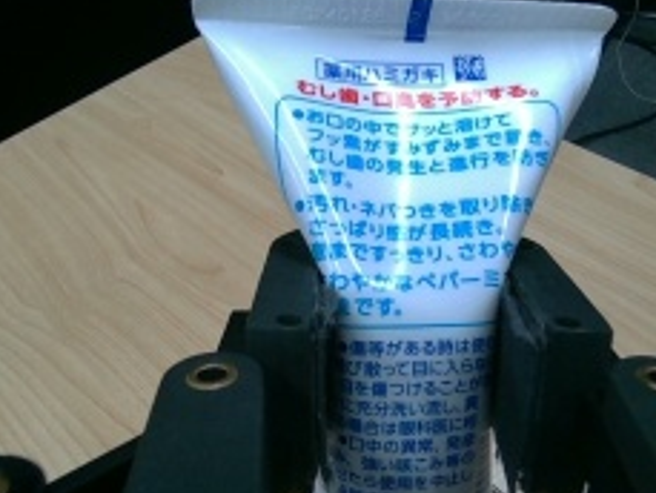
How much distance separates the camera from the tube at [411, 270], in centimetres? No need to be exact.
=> about 9 centimetres
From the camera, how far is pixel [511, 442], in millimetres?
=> about 83 millimetres
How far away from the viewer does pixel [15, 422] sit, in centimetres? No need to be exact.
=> about 33 centimetres
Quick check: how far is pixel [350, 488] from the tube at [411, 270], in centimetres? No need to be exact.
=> about 3 centimetres
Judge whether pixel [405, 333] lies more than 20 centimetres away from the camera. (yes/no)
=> no
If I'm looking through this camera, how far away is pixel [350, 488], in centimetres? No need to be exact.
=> about 9 centimetres
